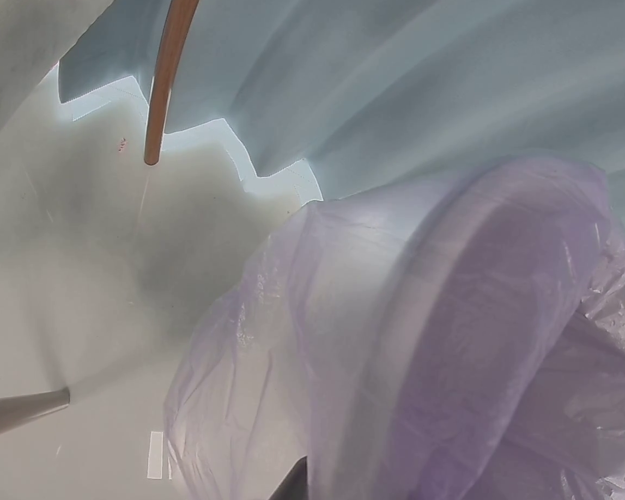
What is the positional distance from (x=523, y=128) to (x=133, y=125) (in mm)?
693

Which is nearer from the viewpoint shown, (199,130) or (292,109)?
(292,109)

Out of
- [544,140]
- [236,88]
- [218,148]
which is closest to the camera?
[544,140]

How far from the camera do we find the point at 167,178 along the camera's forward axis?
49.4cm

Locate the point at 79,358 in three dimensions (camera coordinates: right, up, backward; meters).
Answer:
(-0.353, -0.141, -0.331)

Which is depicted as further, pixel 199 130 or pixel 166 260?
pixel 199 130

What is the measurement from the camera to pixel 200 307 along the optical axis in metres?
0.46

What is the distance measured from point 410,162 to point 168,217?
0.42m

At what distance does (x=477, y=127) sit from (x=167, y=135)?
0.53m

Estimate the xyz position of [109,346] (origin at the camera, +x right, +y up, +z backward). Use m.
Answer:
(-0.315, -0.131, -0.362)

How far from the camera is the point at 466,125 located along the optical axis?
374 mm

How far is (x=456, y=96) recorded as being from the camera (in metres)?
0.37

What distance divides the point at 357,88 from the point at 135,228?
1.334 ft

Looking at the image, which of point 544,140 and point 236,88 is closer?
point 544,140

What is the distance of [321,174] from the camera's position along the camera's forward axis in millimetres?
613

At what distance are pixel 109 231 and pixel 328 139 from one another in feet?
1.40

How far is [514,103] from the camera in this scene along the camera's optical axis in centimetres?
31.6

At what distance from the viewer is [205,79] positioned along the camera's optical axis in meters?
0.41

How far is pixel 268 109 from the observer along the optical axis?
18.51 inches

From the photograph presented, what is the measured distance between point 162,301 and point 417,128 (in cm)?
49.5

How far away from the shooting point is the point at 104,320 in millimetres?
371

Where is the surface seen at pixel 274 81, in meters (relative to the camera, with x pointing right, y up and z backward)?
(-0.063, 0.276, -0.438)

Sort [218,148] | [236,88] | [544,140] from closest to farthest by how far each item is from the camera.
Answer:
[544,140] < [236,88] < [218,148]
